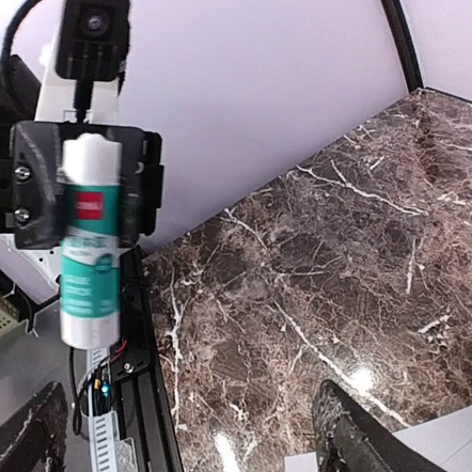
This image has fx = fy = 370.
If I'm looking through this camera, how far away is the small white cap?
That's 13 cm.
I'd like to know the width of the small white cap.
I'd estimate 2 cm.
